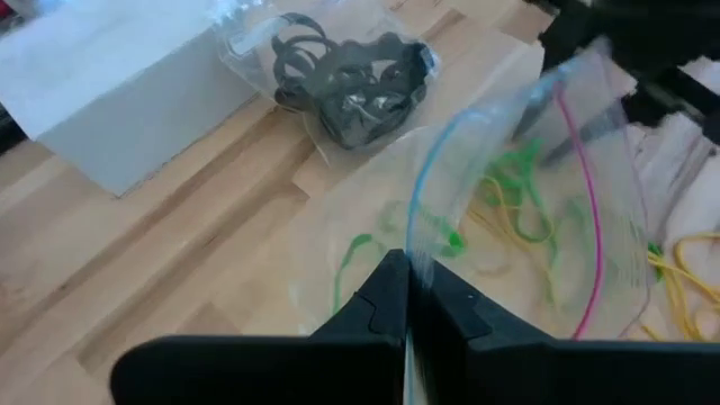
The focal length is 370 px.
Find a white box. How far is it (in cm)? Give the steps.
Position in the image: (120, 88)
Edge pixels: (29, 135), (211, 27)
Apparent size = sqrt((211 - 29)**2 + (135 - 27)**2) = 212 px
Physical size ~ 12.8 cm
Distance from the camera = focal length * physical size / apparent size = 370 * 12.8 / 212 = 22.3 cm
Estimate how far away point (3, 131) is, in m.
0.300
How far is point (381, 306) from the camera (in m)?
0.069
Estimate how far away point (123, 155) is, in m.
0.262
